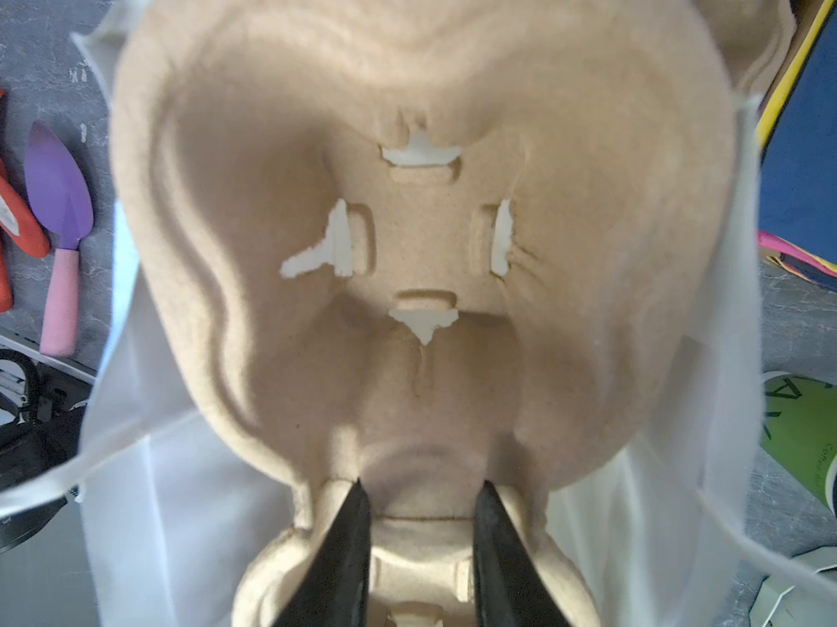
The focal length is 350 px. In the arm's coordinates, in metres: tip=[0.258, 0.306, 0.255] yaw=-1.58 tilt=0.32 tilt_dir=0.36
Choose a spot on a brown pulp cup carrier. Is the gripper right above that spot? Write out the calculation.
Brown pulp cup carrier: pixel (618, 217)
Where the gripper would land: (415, 503)
Gap right in the image ≈ 0.040 m
Gap up in the image ≈ 0.069 m
Image right, in the arm's axes = (cos(yaw), sin(yaw)) = (cos(-1.58), sin(-1.58)) = (-0.009, -1.000)
Image up, in the arm's axes = (-sin(yaw), cos(yaw)) = (1.000, -0.009)
Move = gap right · image right + gap up · image up = 0.040 · (-0.009, -1.000) + 0.069 · (1.000, -0.009) = (0.069, -0.041) m
Goal = tip + move = (0.258, 0.306) + (0.069, -0.041) = (0.327, 0.265) m
Distance to move = √(0.069² + (-0.041)²) = 0.080 m
Lined up (within 0.02 m)? 0.080 ≥ 0.02, so no
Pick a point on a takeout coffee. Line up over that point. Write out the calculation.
Takeout coffee: pixel (835, 434)
Where the gripper would land: (415, 503)
Gap right in the image ≈ 0.258 m
Gap up in the image ≈ -0.055 m, after correcting for the viewing angle (in raw pixels, the point is above the landing spot)
Image right, in the arm's axes = (cos(yaw), sin(yaw)) = (cos(-1.58), sin(-1.58)) = (-0.009, -1.000)
Image up, in the arm's axes = (-sin(yaw), cos(yaw)) = (1.000, -0.009)
Move = gap right · image right + gap up · image up = 0.258 · (-0.009, -1.000) + (-0.055) · (1.000, -0.009) = (-0.057, -0.258) m
Goal = tip + move = (0.258, 0.306) + (-0.057, -0.258) = (0.201, 0.048) m
Distance to move = √((-0.057)² + (-0.258)²) = 0.264 m
Lined up to begin with (within 0.02 m)? 0.264 ≥ 0.02, so no
